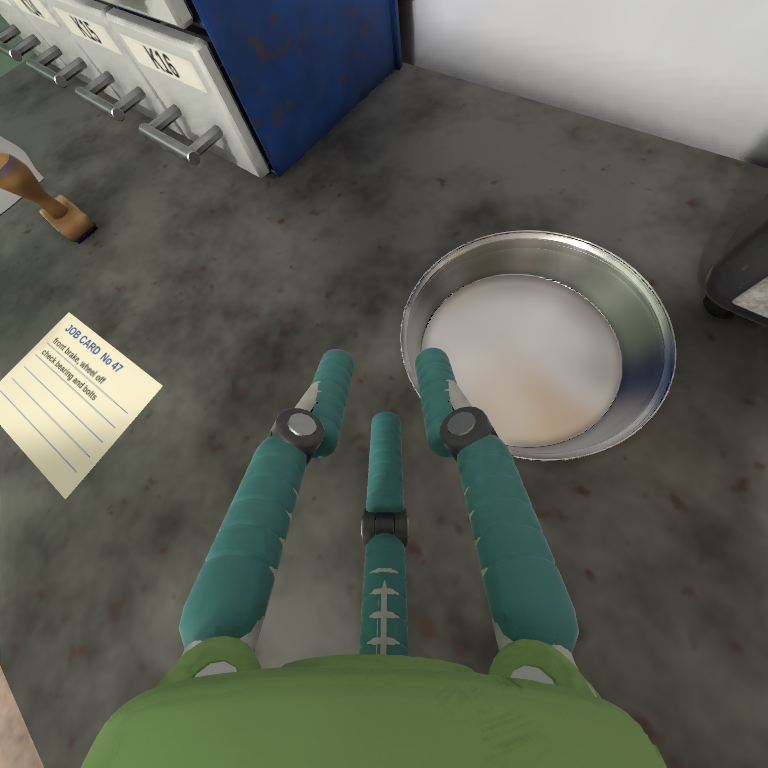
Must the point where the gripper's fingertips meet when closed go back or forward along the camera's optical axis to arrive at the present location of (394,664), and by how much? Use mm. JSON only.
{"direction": "back", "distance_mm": 84}

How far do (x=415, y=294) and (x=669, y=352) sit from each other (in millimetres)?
144

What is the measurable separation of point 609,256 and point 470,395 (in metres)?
0.12

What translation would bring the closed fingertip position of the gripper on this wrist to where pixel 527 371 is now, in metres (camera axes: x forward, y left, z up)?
(0.078, -0.094, 0.015)

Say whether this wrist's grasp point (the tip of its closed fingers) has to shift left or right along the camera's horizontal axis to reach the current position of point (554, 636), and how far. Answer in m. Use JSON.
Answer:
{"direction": "right", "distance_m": 0.026}

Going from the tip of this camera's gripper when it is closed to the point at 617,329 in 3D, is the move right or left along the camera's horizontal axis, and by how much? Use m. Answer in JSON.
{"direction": "right", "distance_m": 0.151}

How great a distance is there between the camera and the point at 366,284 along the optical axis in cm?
26.6

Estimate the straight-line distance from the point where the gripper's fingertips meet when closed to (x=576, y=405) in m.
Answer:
0.14

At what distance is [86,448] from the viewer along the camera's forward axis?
0.823 ft

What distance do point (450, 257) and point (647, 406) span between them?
0.14 metres

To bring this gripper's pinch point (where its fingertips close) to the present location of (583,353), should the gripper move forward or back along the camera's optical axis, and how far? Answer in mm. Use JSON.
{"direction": "forward", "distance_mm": 77}

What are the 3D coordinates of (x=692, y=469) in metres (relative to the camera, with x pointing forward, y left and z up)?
(0.186, -0.180, -0.050)

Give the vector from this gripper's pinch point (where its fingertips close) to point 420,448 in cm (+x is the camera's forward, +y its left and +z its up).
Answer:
(8.3, -2.4, -3.7)

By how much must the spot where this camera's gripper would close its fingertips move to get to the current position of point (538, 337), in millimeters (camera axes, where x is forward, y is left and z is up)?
(85, -104, 38)

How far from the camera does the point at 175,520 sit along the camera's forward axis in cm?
22.1

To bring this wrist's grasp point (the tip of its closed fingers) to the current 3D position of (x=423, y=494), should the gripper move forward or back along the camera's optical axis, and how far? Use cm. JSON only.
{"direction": "forward", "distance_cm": 7.3}

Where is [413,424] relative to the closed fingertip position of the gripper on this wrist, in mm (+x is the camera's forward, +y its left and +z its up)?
(89, -20, -21)

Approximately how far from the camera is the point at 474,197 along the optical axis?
0.28m

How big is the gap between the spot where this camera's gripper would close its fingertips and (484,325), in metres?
0.13

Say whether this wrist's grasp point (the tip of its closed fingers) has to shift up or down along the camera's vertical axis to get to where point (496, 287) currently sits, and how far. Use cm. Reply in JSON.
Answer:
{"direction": "up", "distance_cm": 7.7}
